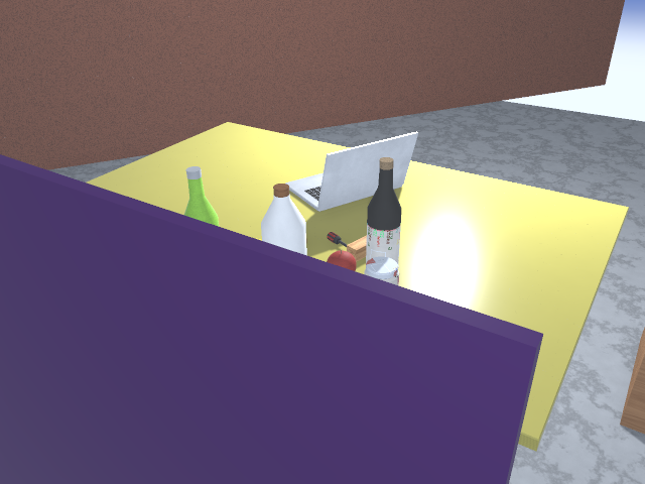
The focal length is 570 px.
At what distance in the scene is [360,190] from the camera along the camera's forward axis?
1.69 metres

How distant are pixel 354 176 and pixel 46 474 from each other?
42.29 inches

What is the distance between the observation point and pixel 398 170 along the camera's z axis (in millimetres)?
1732

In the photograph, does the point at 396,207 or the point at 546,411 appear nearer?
the point at 546,411

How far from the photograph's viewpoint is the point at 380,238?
126.2 centimetres

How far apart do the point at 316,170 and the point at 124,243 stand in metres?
1.27

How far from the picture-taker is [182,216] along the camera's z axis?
2.075 ft

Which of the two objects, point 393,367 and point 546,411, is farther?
point 546,411

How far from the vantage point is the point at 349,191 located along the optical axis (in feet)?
5.48

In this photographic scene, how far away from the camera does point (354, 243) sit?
4.702 feet

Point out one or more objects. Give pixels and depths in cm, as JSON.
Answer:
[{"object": "laptop", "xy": [355, 172], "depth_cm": 162.9}, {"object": "bottle", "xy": [384, 217], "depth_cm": 123.4}]

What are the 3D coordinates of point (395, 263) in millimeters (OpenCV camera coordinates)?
(151, 45, 1172)

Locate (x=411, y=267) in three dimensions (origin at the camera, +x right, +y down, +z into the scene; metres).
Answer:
(0.219, 0.063, 1.395)

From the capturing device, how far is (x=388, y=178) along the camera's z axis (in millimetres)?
1213

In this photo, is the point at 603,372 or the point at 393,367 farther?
the point at 603,372

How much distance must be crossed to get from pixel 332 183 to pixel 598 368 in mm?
1434

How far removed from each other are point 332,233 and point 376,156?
28.7 centimetres

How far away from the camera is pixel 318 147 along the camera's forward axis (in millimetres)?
2104
